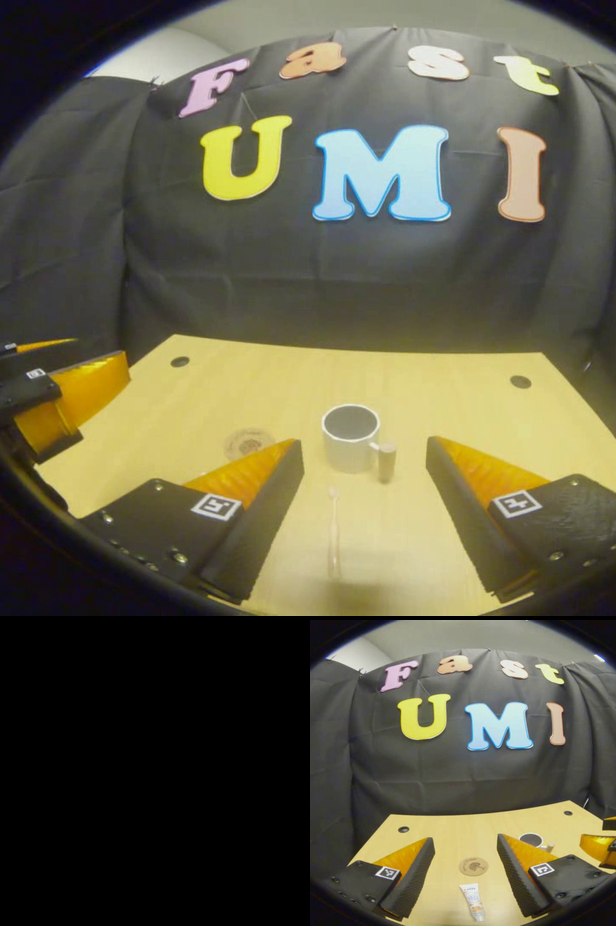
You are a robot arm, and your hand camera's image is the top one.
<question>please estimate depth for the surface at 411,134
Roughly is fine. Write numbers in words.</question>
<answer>twenty-two inches</answer>
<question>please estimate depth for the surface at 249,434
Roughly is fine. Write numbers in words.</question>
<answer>seventeen inches</answer>
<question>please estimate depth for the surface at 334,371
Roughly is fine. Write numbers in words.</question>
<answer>twenty-four inches</answer>
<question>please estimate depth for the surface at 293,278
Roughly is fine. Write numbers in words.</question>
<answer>thirty inches</answer>
